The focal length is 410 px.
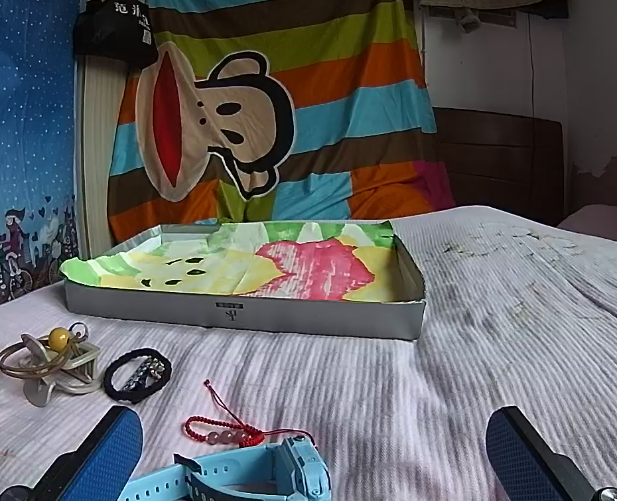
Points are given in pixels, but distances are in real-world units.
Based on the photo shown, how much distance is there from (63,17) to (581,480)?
154.7 centimetres

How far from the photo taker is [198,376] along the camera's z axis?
0.877 ft

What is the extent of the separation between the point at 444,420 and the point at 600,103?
5.533 ft

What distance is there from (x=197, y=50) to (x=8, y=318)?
1.609 m

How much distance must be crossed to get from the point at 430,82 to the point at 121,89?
4.346 ft

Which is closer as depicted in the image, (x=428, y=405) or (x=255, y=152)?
(x=428, y=405)

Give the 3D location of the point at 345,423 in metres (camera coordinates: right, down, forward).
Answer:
(0.021, 0.099, 0.219)

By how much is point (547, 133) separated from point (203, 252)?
66.57 inches

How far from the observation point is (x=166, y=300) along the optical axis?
334mm

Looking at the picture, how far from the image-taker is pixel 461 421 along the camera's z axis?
0.203 meters

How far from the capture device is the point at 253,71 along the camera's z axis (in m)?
1.639

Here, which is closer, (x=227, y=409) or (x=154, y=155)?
(x=227, y=409)

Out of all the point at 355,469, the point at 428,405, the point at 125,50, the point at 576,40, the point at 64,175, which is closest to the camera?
the point at 355,469

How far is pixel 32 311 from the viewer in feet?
1.057

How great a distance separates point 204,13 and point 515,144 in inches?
59.24

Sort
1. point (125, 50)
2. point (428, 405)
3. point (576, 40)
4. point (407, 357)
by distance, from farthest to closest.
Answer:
point (576, 40) > point (125, 50) > point (407, 357) > point (428, 405)

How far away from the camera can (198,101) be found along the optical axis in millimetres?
1535

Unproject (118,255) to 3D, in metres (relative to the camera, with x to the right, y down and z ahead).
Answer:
(-0.237, 0.002, 0.471)

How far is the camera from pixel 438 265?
18.65 inches

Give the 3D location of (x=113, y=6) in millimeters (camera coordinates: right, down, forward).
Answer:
(-679, -883, 1131)

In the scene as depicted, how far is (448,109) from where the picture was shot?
1647mm

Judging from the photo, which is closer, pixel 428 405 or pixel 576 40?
pixel 428 405

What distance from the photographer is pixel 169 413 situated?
229 mm
